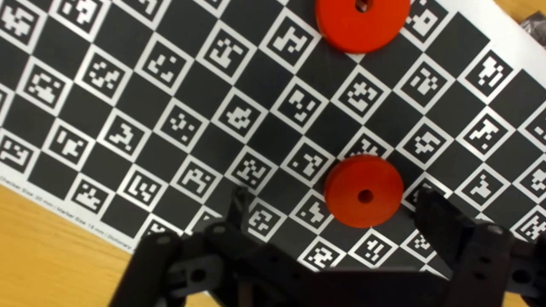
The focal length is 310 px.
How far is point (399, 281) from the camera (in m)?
0.091
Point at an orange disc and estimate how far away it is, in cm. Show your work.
Pixel: (364, 186)
Endpoints: (325, 184), (401, 199)
Size in the image = sqrt((401 - 325)^2 + (199 - 184)^2) = 77 px
Physical size: about 3.7 cm
Depth = focal length * physical size / size in the image = 310 * 3.7 / 77 = 14.9 cm
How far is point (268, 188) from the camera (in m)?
0.158
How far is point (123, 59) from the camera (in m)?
0.138
